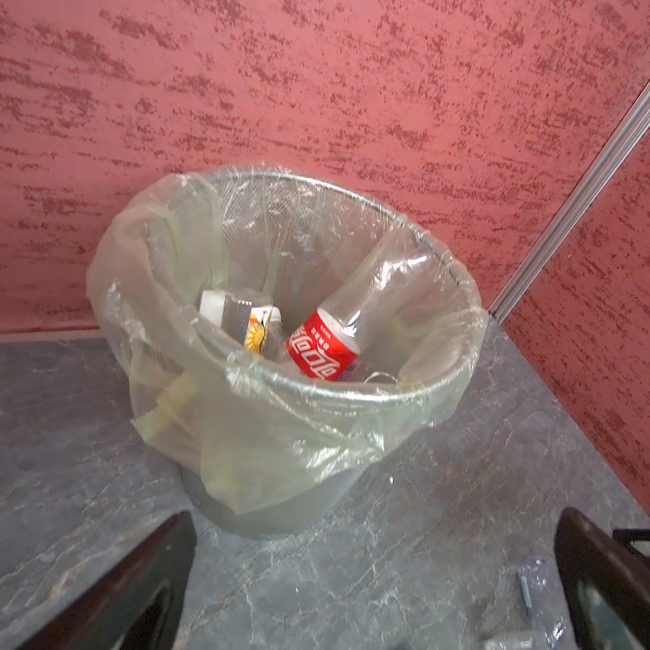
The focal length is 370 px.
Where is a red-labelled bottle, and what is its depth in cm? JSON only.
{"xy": [325, 348], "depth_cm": 34.9}
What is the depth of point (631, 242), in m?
0.695
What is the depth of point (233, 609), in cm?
34.9
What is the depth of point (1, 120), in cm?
32.6
